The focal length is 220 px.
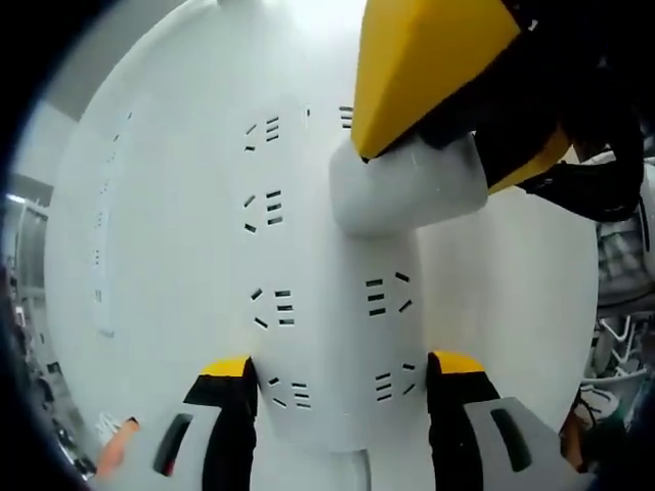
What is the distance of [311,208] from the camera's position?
0.090m

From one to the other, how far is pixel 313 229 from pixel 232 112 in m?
0.136

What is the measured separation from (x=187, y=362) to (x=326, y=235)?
143mm

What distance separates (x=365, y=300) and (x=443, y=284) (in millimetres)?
64

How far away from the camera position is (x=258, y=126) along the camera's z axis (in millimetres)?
96

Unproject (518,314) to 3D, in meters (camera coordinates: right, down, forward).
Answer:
(0.141, 0.044, 0.121)

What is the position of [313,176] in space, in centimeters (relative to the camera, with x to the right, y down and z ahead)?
(-1.1, -3.7, 9.1)

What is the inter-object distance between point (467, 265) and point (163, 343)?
232 millimetres

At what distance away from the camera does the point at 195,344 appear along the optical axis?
0.397 feet

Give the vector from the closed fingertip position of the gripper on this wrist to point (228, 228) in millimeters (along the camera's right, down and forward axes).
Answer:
(-67, -70, 0)

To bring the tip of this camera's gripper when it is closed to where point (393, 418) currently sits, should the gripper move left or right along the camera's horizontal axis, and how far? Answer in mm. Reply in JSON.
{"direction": "right", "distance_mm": 31}

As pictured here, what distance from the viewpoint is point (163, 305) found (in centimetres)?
12.3

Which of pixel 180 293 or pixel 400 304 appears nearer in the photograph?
pixel 400 304

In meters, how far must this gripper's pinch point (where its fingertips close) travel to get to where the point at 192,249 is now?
0.112

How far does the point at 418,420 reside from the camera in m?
0.090

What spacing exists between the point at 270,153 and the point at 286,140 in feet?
0.033

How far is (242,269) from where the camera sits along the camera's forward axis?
97mm

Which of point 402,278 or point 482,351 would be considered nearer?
point 402,278

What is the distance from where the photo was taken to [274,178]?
0.093 metres

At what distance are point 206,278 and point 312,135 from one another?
10.9cm

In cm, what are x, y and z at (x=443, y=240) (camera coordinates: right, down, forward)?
(6.6, -1.1, 12.4)

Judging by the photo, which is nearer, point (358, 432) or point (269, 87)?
point (358, 432)

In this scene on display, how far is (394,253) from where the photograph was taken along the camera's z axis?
93 mm

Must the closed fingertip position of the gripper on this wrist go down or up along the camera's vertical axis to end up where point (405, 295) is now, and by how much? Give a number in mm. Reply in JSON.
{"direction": "up", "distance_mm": 34}

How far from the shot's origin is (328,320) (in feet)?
0.287
